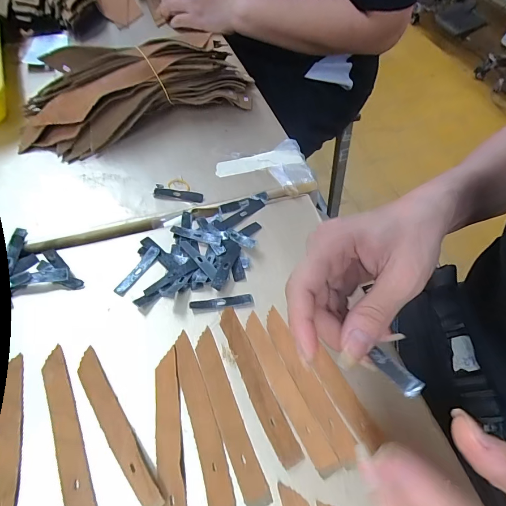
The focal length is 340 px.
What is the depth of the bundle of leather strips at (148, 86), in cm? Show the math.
Edges: (17, 151), (250, 81)
Real size ≈ 29.5 cm
Apparent size = √((250 − 17)² + (151 − 81)²) = 243 px
Depth = focal length × real size ÷ apparent size = 340 × 29.5 ÷ 243 = 41.3 cm
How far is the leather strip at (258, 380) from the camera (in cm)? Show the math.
Edges: (221, 313), (294, 465)
Real size ≈ 12.7 cm
Apparent size = √((294 − 221)² + (465 − 313)²) = 169 px
Depth = focal length × real size ÷ apparent size = 340 × 12.7 ÷ 169 = 25.6 cm
